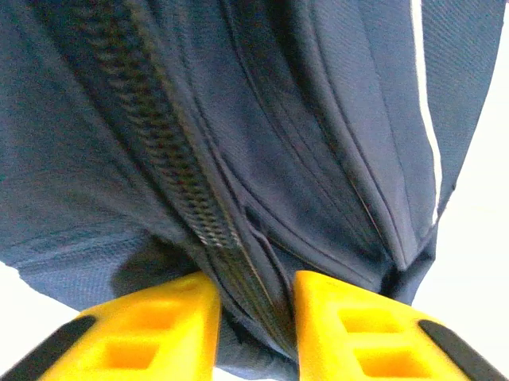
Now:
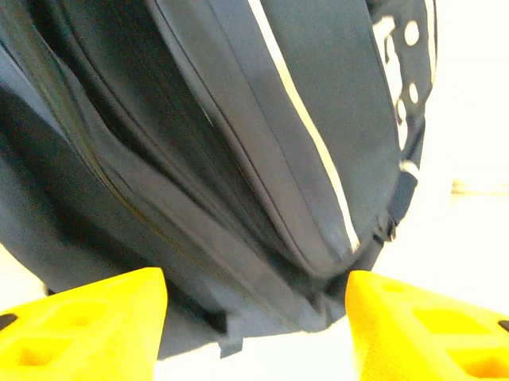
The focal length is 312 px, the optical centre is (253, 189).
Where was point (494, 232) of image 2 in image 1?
[451, 252]
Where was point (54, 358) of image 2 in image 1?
on the gripper
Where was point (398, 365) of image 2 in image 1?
on the gripper
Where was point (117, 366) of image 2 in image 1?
on the gripper
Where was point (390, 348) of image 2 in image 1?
on the gripper
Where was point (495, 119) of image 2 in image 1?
[498, 134]
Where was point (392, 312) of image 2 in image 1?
on the gripper
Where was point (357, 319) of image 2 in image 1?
on the gripper
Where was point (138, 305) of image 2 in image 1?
on the gripper
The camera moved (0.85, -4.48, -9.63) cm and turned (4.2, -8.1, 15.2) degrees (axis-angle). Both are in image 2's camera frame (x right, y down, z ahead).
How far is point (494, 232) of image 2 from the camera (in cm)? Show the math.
In image 1: (451, 252)
Lens distortion: small
Without the rotation = (451, 252) rotated by (-4.2, 8.1, -15.2) degrees = (537, 217)
Disparity in x = 537 - 494 = 43 px
Pixels from centre = 537 - 253 = 284 px
Depth = (focal length * move right - pixels from centre * move ahead) / disparity = (312 * 0.85 - 284 * (-9.63)) / 43 = (265.2 - (-2734.92)) / 43 = 3000.12 / 43 = 69.8 cm
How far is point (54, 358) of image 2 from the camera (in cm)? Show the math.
In image 1: it moves with the camera, so can't triangulate
Depth by eye ≈ 6.0 cm
